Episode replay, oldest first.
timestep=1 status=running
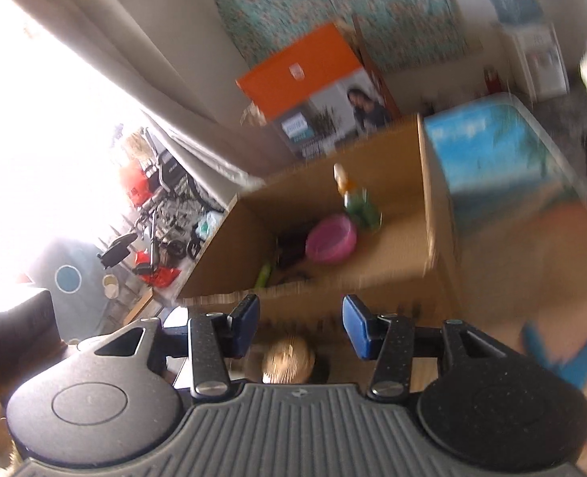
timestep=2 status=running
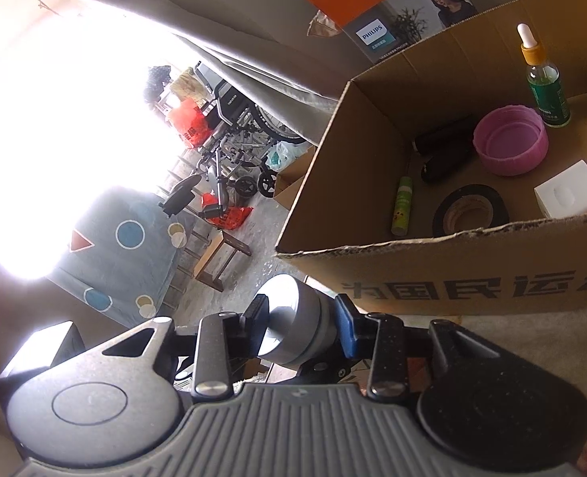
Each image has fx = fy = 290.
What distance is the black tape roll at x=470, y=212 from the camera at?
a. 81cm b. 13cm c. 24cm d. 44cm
c
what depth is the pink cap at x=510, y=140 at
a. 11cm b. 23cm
b
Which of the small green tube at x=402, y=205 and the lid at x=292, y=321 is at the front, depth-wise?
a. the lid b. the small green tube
a
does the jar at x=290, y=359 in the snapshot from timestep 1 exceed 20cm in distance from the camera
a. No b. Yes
b
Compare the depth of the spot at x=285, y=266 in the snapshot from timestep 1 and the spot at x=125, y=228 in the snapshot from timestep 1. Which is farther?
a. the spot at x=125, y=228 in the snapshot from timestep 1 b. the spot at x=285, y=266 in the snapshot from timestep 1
a
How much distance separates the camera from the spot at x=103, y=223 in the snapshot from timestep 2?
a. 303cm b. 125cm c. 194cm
c
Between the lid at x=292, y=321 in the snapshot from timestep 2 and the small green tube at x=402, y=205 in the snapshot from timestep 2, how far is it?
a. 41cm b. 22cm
b
